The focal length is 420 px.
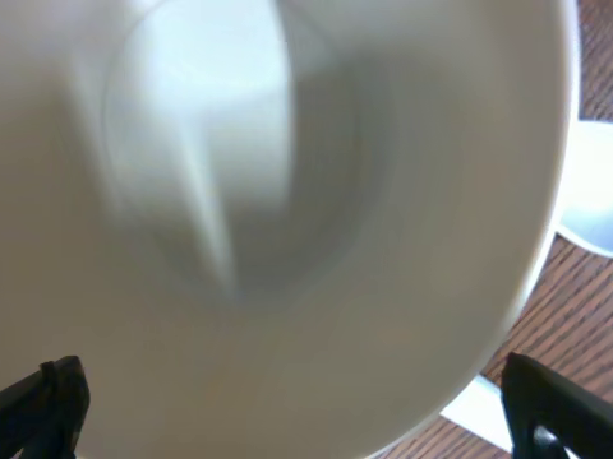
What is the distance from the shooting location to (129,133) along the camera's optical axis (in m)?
0.15

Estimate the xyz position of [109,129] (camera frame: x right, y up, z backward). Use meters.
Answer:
(-0.075, 0.038, -0.152)

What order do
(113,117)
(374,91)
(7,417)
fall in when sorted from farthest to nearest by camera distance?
1. (113,117)
2. (374,91)
3. (7,417)

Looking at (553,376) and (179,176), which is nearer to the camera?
(553,376)

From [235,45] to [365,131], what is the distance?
51 millimetres

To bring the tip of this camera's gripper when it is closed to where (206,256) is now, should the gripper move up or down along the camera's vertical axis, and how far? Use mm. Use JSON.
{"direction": "up", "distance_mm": 24}

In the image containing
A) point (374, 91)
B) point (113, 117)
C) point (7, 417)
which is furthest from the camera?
point (113, 117)

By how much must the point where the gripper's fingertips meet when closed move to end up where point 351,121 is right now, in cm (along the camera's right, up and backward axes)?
(2.0, 6.9, -3.9)

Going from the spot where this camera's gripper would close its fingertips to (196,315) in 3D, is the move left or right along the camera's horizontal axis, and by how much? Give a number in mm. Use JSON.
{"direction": "left", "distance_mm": 38}

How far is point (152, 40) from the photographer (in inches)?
5.46

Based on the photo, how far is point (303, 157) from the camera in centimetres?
14.1

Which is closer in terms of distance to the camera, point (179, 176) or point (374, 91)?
point (374, 91)

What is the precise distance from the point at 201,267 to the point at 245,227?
0.086ft

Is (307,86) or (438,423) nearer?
(307,86)

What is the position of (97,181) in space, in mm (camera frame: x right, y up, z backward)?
(-82, 19, -157)

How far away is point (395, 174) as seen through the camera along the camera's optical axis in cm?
13.1

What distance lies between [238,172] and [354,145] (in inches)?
1.65

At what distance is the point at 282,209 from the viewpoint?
148 millimetres

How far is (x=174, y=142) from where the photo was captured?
0.15 meters

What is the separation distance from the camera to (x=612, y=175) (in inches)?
4.58

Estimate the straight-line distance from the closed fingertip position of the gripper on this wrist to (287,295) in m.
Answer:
0.06

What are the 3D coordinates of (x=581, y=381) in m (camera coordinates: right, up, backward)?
(0.093, -0.052, -0.145)

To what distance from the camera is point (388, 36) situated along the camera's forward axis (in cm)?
12.0

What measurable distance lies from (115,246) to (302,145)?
0.09m

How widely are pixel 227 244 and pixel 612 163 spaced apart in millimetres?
122

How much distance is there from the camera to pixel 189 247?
6.30 inches
